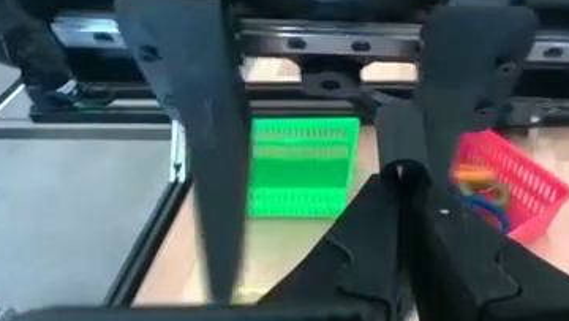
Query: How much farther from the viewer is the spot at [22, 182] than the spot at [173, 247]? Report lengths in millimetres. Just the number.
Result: 1539
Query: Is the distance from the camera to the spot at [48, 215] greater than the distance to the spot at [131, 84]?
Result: yes
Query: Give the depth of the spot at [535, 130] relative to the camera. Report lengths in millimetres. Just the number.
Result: 590
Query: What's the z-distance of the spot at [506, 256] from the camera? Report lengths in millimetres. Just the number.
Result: 67
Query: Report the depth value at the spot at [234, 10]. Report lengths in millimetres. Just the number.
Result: 153
